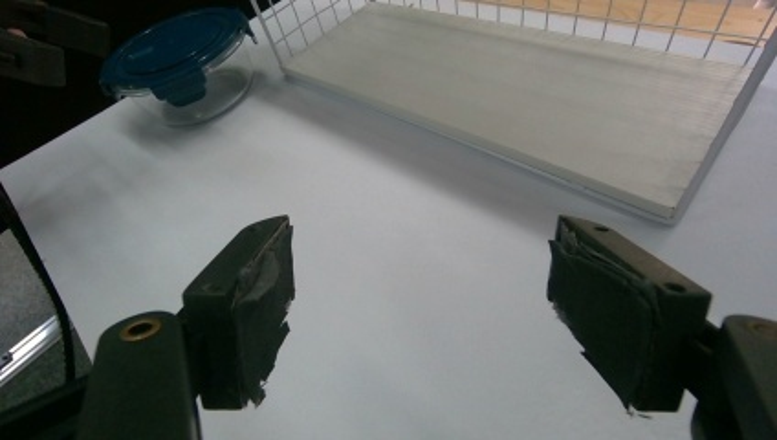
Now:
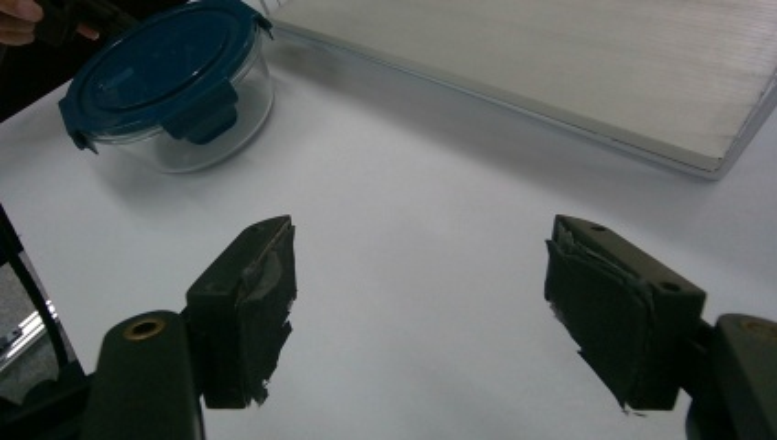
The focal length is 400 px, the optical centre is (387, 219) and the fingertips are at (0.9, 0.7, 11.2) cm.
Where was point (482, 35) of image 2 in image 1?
[471, 91]
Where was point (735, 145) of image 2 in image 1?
[685, 196]
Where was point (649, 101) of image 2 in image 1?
[615, 156]
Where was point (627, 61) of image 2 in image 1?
[597, 119]
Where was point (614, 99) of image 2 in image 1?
[585, 153]
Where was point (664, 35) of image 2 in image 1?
[628, 98]
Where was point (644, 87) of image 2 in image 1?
[610, 143]
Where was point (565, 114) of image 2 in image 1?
[542, 164]
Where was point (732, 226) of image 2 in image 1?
[685, 266]
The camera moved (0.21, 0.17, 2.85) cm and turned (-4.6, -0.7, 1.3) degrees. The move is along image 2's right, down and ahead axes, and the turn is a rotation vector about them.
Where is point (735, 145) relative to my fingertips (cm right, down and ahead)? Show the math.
Match in image 1: (685, 196)
Lens distortion: small
With the camera's turn undone = (685, 196) rotated by (4.6, 0.7, -1.3) degrees = (694, 156)
Disparity in x = 694 - 735 = -41 px
Pixels from centre = 694 - 387 = 307 px
Depth = (focal length * move right - pixels from centre * move ahead) / disparity = (400 * 0.21 - 307 * 2.85) / (-41) = (84 - 874.95) / (-41) = -790.95 / (-41) = 19.3 cm
Right of the camera ≈ 17.0 cm
Down from the camera ≈ -3.6 cm
From the fingertips = (right, down, depth) - fingertips = (17.0, -3.6, 19.3) - (0.9, 0.7, 11.2) = (16.1, -4.3, 8.1) cm
Between the fingers? no
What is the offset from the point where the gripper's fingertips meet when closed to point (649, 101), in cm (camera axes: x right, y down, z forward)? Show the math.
Match in image 1: (615, 156)
Lens distortion: small
With the camera's turn undone = (615, 156) rotated by (4.6, 0.7, -1.3) degrees = (624, 117)
Disparity in x = 624 - 649 = -25 px
Pixels from centre = 624 - 387 = 237 px
Depth = (focal length * move right - pixels from centre * move ahead) / disparity = (400 * 0.21 - 237 * 2.85) / (-25) = (84 - 675.45) / (-25) = -591.45 / (-25) = 23.7 cm
Right of the camera = (x - centre x) * depth / focal length = (649 - 387) * 23.7 / 400 = 15.5 cm
Down from the camera = (y - centre y) * depth / focal length = (101 - 219) * 23.7 / 400 = -7.0 cm
From the fingertips = (right, down, depth) - fingertips = (15.5, -7.0, 23.7) - (0.9, 0.7, 11.2) = (14.6, -7.7, 12.5) cm
Between the fingers? no
